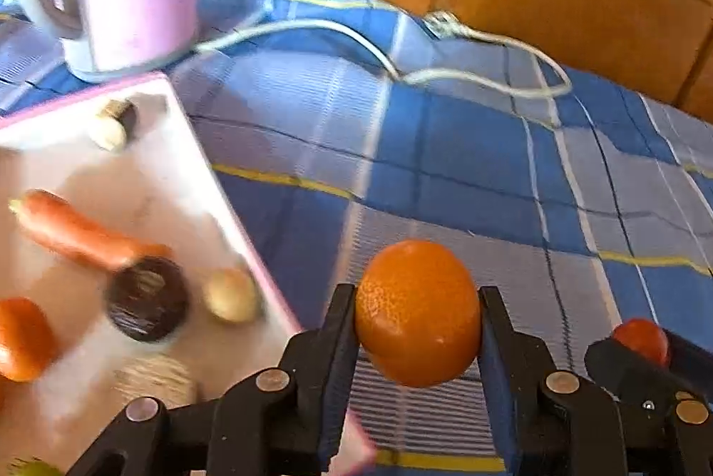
Q1. Looking from the camera, where would a wedge on the orange seen at (416, 297) stop it from drifting sideways into the carrot seen at (48, 220), left or right?
A1. left

Q2. If the robot exchanged the positions of the carrot seen at (48, 220) and the orange seen at (416, 297), would the carrot seen at (48, 220) appear on the right or left of the orange seen at (416, 297)?
A2. right

Q3. To get the orange seen at (416, 297) sharp after focusing on the carrot seen at (48, 220), would the focus have to move closer in?
A3. yes

Q4. If someone said the orange seen at (416, 297) is nearer the camera than the carrot seen at (48, 220), would they be right or wrong?
A4. right

